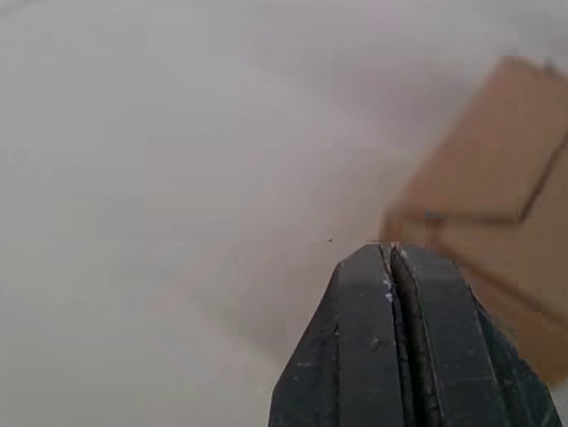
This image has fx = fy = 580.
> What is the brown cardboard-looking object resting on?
It's on a plain, pale whitish-grey surface.
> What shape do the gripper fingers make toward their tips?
They taper to a narrower, blunt end.
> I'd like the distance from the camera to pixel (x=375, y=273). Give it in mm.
79 millimeters.
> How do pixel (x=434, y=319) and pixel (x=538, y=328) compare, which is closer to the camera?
Pixel (x=434, y=319).
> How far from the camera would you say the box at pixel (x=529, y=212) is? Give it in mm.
152 millimeters.
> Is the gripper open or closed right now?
It looks closed, or very nearly so, with the fingers together.
